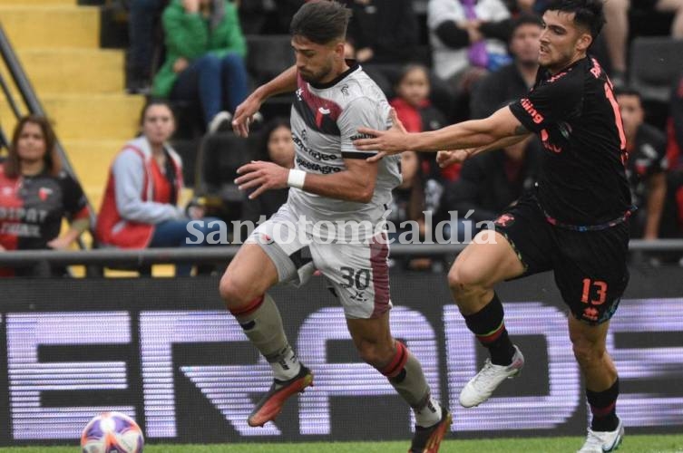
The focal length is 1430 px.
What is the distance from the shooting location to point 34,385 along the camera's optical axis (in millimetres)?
9102

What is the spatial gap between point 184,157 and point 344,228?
478cm

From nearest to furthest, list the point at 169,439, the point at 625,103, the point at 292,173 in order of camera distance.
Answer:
the point at 292,173 → the point at 169,439 → the point at 625,103

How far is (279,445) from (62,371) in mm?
1480

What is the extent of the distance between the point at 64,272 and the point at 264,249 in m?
2.51

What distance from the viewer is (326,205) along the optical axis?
7883 millimetres

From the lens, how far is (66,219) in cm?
1067

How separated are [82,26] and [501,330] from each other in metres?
6.85

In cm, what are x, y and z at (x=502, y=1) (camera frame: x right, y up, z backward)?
(151, 210, -1330)

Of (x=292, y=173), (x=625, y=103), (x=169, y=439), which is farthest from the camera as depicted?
(x=625, y=103)

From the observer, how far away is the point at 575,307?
25.8ft

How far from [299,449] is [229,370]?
0.75m

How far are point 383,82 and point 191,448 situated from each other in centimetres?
410

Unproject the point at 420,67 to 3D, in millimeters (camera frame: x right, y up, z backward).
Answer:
(636, 1282, -11484)

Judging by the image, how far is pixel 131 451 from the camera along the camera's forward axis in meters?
7.55

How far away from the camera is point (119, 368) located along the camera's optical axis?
30.0ft

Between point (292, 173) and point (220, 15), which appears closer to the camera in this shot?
point (292, 173)

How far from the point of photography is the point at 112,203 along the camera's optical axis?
34.7 ft

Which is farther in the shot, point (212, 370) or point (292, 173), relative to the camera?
point (212, 370)

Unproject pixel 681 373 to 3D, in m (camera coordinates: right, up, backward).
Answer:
(2.21, -0.96, -9.26)

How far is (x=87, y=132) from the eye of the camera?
1291 cm

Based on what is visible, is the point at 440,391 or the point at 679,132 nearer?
the point at 440,391

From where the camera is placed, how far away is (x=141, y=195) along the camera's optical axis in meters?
10.6
